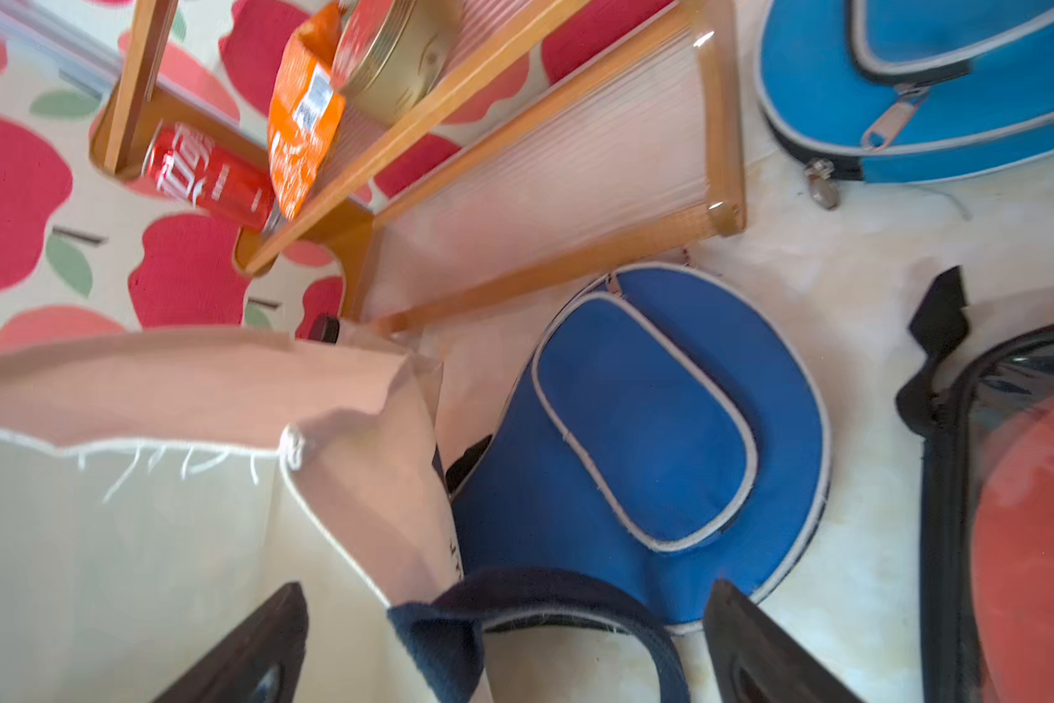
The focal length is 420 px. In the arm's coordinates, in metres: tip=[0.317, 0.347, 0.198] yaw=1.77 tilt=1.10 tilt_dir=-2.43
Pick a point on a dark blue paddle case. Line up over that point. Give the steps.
Dark blue paddle case: at (645, 446)
Going straight down, the gripper lands at: (754, 591)
Gap right in the image ≈ -0.027 m
Gap up in the image ≈ 0.066 m
Image right, in the arm's axes = (cos(yaw), sin(yaw)) = (cos(1.77), sin(1.77)) = (-0.198, 0.980)
Image up, in the arm's axes = (-sin(yaw), cos(yaw)) = (-0.980, -0.198)
Move = gap right · image right + gap up · image up = -0.027 · (-0.198, 0.980) + 0.066 · (-0.980, -0.198) = (-0.059, -0.040) m
Target = tip + move = (0.317, 0.347) + (-0.059, -0.040) = (0.258, 0.307) m
Length of the move = √((-0.059)² + (-0.040)²) = 0.071 m
Already lined up (within 0.02 m)? 0.071 ≥ 0.02, so no
